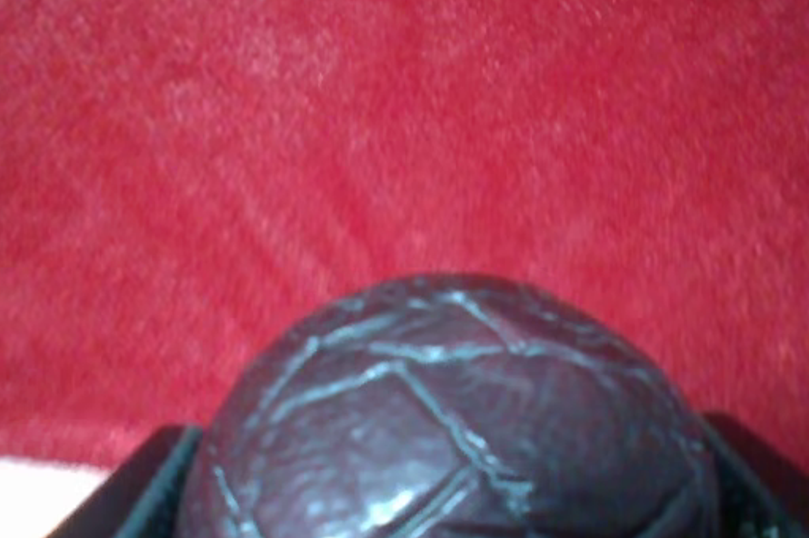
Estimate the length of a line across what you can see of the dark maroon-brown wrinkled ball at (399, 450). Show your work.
Physical size ≈ 5.1 cm
Endpoints: (186, 483), (685, 406)
Size in pixels = sqrt((685 - 186)^2 + (483 - 406)^2) = 505 px
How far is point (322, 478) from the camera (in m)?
0.084
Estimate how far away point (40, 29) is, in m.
0.231
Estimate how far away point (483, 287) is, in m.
0.100
